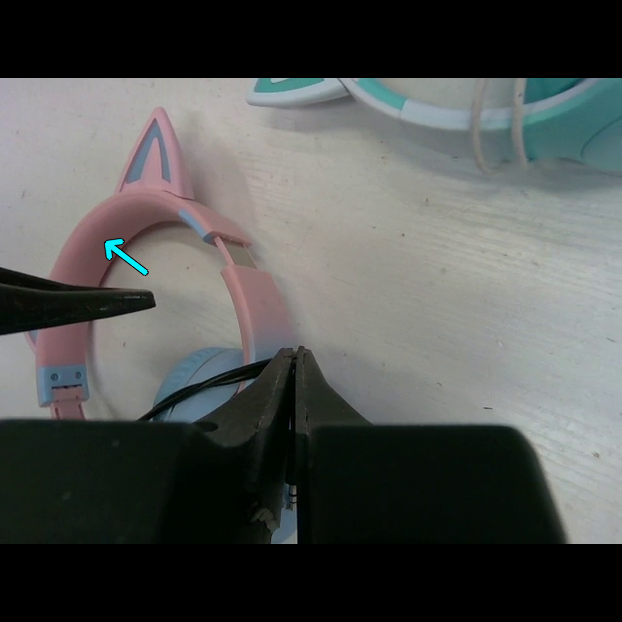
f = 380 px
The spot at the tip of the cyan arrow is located 15 cm from the end effector's fingertips.
